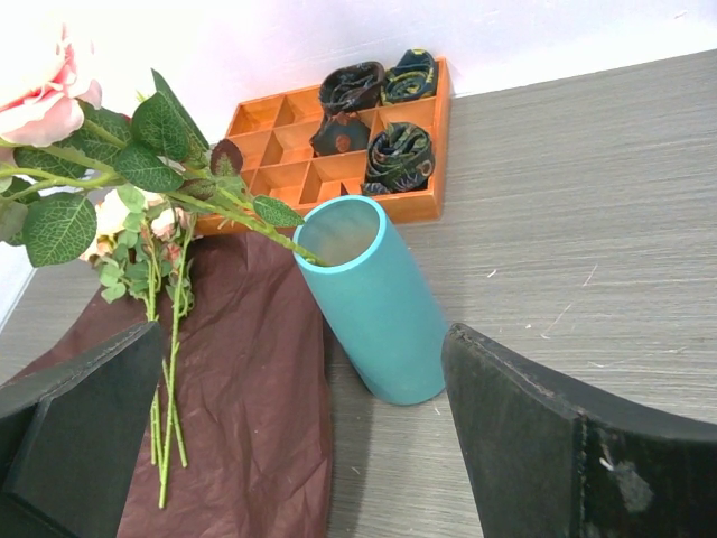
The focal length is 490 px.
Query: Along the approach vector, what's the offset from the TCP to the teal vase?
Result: around 0.123 m
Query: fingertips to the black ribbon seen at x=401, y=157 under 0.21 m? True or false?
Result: false
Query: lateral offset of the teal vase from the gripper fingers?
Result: right 0.056 m
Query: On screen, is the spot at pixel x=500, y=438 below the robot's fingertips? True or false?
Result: true
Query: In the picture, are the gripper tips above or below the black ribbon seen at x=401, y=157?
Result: below
